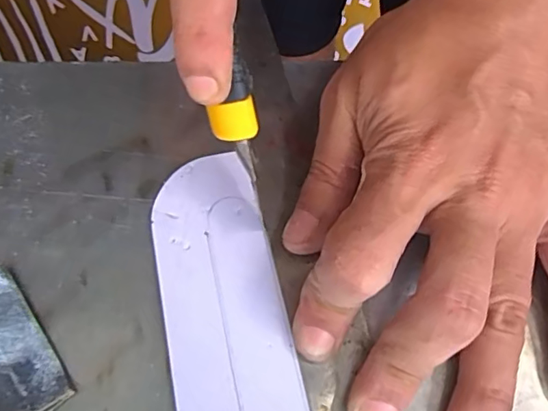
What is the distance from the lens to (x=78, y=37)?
0.934 m

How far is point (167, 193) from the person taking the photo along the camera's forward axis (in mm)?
209

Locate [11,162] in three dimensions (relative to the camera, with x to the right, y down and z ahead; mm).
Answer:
(-110, -18, 217)

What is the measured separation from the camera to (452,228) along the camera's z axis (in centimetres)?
16.7

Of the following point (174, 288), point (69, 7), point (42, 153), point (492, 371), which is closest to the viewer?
point (492, 371)

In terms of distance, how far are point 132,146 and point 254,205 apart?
0.059 metres

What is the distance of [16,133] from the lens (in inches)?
8.74

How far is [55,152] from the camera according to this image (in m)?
0.219

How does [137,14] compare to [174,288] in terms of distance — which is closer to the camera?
[174,288]

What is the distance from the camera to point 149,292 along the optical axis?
0.649 ft

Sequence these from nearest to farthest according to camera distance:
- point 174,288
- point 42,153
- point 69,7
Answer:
point 174,288
point 42,153
point 69,7

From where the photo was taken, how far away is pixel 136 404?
0.605 ft

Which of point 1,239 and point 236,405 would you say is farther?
point 1,239

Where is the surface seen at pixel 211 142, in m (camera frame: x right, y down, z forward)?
(-0.026, -0.026, 0.218)

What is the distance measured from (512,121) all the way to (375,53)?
0.168 ft

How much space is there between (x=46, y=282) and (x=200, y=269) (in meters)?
0.059

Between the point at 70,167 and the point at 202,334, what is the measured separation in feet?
0.294

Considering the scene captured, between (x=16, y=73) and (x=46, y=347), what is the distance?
12.5 centimetres

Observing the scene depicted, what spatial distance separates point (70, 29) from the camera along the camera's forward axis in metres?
0.922

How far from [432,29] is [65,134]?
0.153 metres

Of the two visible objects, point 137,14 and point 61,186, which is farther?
point 137,14

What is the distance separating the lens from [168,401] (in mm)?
184

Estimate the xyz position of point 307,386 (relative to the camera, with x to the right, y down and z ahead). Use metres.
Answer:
(0.011, 0.060, 0.184)
